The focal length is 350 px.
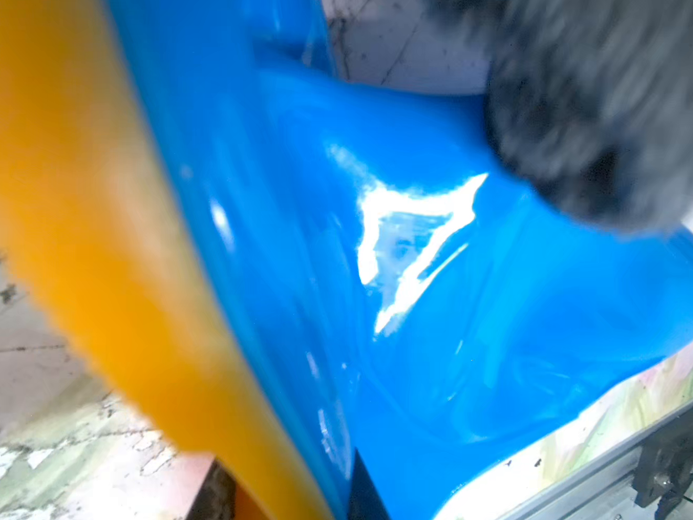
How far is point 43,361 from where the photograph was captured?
0.284 feet

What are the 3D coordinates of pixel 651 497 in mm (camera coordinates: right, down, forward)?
(262, 195, 357)

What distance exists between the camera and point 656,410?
1.110 feet

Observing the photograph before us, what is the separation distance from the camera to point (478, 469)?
0.21m

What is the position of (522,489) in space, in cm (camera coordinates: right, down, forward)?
(11.5, 14.4, 25.8)

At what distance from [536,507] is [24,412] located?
1.056 ft

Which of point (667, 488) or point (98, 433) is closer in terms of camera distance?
point (98, 433)

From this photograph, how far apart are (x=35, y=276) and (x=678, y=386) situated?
0.45m

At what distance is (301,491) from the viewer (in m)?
0.07

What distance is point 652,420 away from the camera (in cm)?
33.9

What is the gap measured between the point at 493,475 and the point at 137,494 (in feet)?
0.68

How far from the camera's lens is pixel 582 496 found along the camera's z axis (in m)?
0.31

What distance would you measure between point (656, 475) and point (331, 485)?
15.83 inches

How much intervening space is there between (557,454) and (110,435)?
286mm

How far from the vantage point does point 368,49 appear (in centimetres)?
11.4

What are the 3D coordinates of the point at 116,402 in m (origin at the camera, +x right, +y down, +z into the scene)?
(-0.073, 0.042, 0.100)

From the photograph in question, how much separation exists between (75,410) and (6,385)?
0.064ft

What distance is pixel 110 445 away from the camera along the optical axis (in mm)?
103

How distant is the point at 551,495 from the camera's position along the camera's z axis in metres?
0.28
